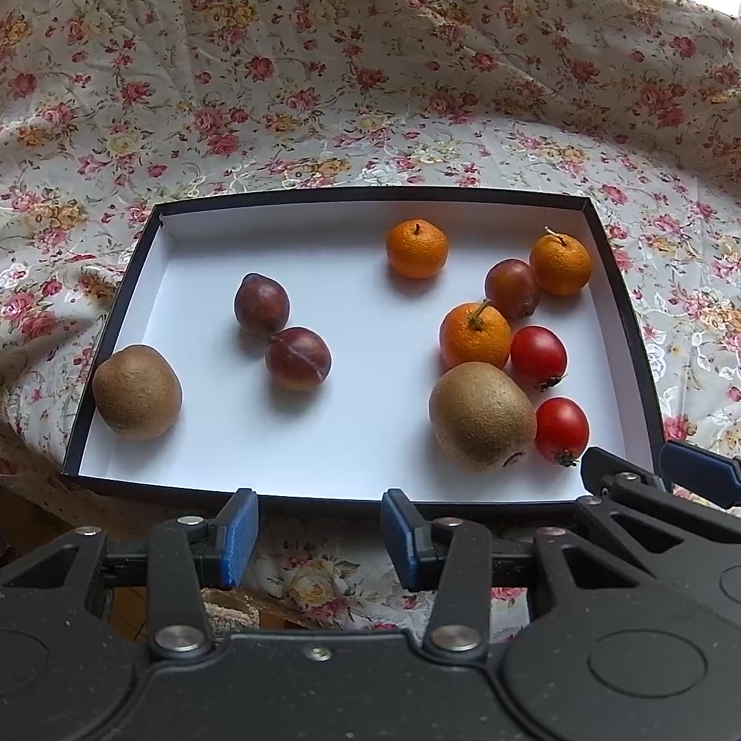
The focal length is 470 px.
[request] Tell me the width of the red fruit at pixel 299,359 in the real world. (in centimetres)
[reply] 3.5 cm, roughly.
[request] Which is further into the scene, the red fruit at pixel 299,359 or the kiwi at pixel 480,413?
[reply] The red fruit is further away.
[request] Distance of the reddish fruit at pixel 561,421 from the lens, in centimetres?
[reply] 22.2 cm or so.
